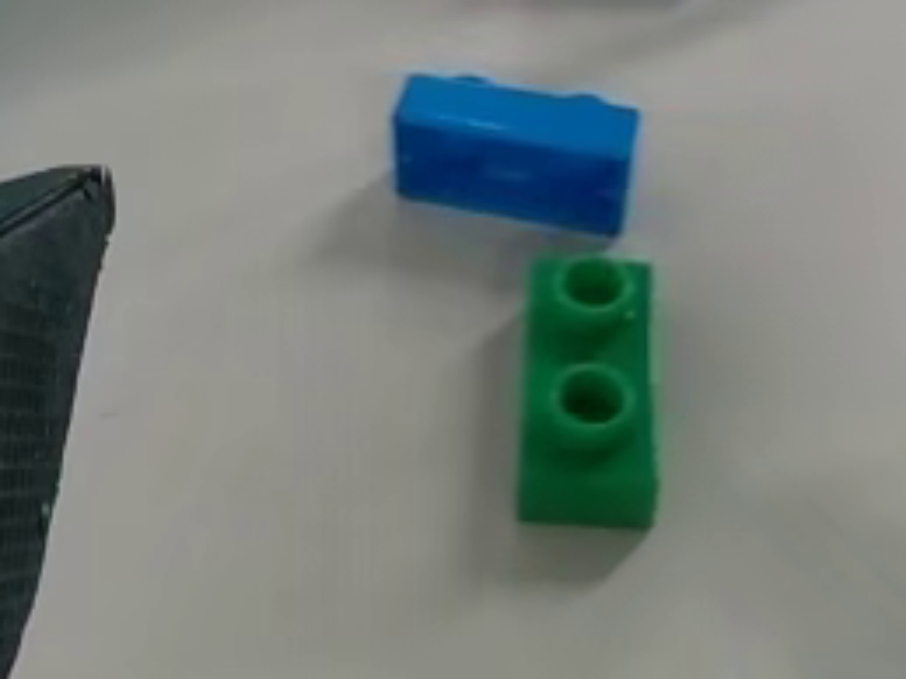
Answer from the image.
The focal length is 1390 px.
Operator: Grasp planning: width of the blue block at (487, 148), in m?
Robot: 0.017 m.
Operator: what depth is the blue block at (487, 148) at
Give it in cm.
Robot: 18.7 cm.
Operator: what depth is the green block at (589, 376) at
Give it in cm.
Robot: 15.8 cm.
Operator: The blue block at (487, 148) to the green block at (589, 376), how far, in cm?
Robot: 4.0 cm.
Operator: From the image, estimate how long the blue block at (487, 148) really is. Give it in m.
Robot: 0.033 m.
